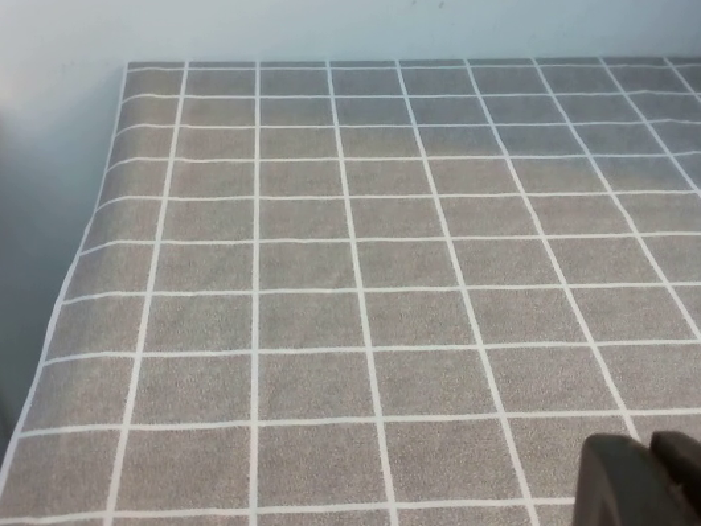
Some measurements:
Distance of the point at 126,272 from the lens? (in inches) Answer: 15.1 in
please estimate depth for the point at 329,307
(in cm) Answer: 37.1 cm
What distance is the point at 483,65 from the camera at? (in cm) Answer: 58.0 cm
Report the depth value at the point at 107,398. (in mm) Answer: 321 mm
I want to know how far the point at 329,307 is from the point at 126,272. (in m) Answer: 0.101 m
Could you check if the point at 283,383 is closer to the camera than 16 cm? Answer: no
